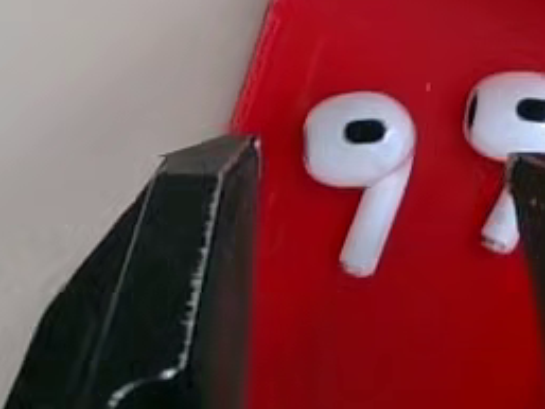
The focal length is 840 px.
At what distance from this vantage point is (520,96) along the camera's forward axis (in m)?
0.129

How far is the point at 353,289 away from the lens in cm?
14.1

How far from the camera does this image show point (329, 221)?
13.8 centimetres

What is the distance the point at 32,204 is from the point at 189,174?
54 mm

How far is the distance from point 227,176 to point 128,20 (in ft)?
0.157

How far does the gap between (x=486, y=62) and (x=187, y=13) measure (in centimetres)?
4.8

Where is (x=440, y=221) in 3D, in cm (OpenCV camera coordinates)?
(2.8, 0.3, 13.9)

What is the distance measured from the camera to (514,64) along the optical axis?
13.2 centimetres

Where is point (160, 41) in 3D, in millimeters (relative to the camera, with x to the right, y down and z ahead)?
(-17, -25, 129)

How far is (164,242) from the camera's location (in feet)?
0.243

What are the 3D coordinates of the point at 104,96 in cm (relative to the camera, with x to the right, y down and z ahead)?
(-2.6, -1.7, 13.0)

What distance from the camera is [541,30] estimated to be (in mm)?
131

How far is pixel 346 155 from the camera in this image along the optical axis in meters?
0.128

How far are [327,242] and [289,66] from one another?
0.030 metres

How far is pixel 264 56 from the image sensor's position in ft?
0.420

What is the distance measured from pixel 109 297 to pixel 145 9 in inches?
2.72

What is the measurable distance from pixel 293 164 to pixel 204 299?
0.226 ft

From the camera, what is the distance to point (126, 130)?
5.19 inches
